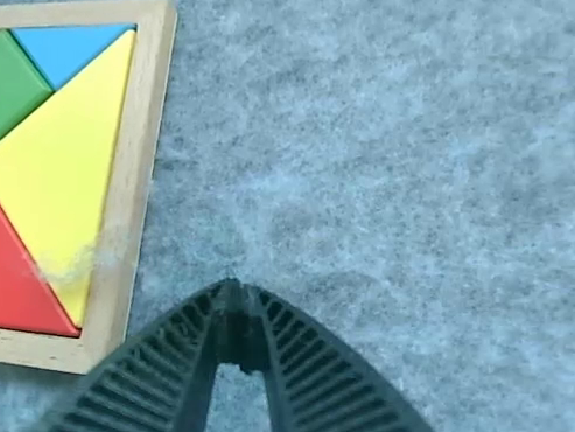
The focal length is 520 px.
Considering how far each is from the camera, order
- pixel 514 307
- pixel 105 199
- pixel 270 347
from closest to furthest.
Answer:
pixel 270 347 < pixel 514 307 < pixel 105 199

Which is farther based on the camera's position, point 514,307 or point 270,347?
point 514,307

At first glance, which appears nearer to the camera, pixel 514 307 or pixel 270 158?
pixel 514 307

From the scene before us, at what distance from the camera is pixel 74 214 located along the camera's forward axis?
15.9 centimetres

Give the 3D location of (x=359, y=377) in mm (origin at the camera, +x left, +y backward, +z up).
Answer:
(-13, -95, -29)

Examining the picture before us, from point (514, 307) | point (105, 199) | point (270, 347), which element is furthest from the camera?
point (105, 199)

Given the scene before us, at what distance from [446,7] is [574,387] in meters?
0.112

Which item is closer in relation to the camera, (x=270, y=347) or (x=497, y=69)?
(x=270, y=347)

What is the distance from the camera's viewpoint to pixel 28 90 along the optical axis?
0.173 metres

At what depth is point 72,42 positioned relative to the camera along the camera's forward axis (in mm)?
174

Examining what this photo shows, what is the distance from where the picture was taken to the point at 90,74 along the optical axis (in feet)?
0.557

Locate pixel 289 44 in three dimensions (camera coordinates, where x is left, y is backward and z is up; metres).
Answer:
(-0.001, -0.169, 0.056)

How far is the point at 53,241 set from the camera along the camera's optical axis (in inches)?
6.23

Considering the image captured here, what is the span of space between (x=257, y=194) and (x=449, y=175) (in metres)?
0.056

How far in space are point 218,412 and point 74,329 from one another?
0.048 meters

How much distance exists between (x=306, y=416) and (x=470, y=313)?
2.79 inches

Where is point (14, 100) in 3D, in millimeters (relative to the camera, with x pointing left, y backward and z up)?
(91, -173, 38)

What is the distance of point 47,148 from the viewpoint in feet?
0.546

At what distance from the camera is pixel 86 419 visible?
0.083 meters

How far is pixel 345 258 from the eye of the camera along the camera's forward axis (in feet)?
0.492

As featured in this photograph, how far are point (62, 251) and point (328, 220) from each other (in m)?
0.080

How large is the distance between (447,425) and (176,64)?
136mm

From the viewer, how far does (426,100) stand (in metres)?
0.156
